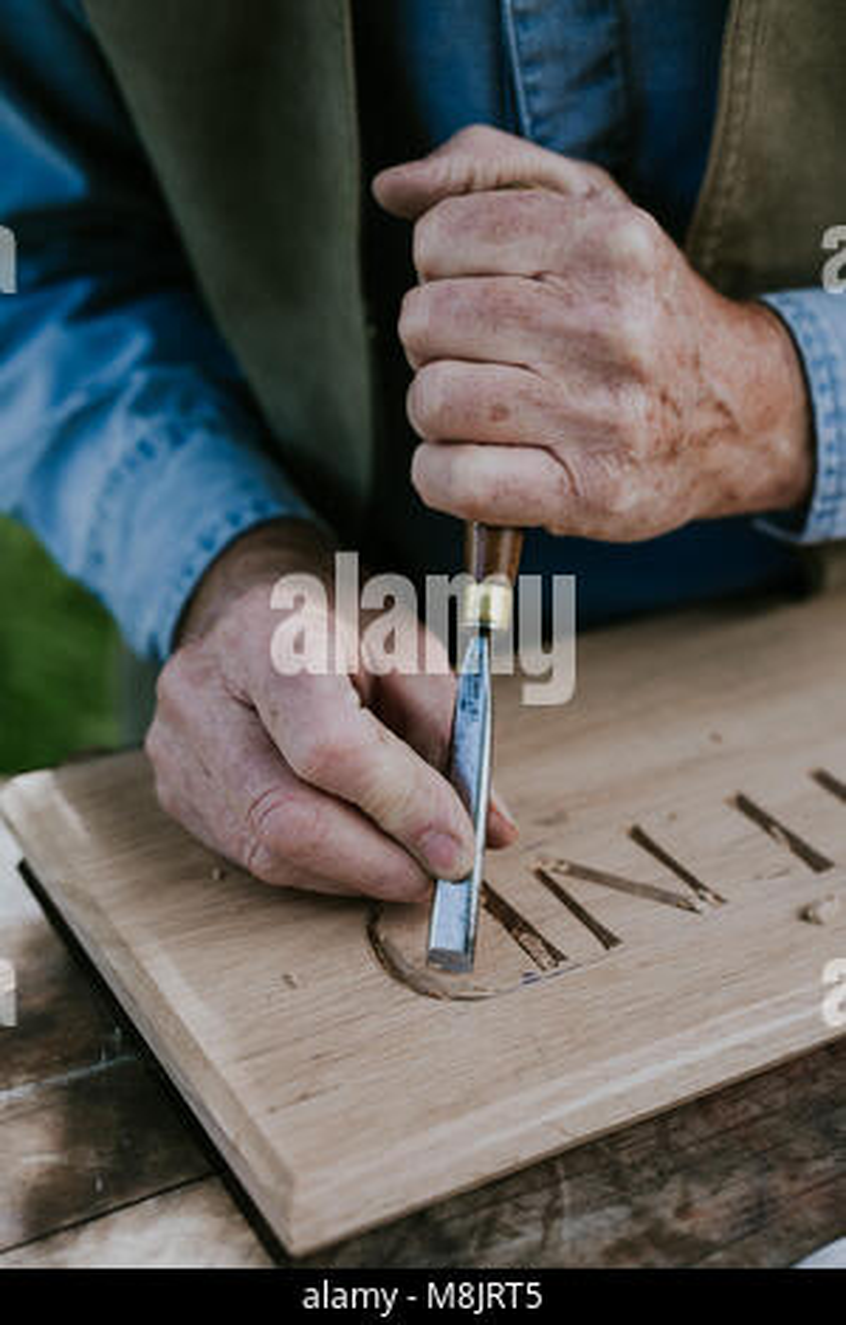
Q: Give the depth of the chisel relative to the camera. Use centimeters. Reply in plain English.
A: 65.8 cm, roughly.
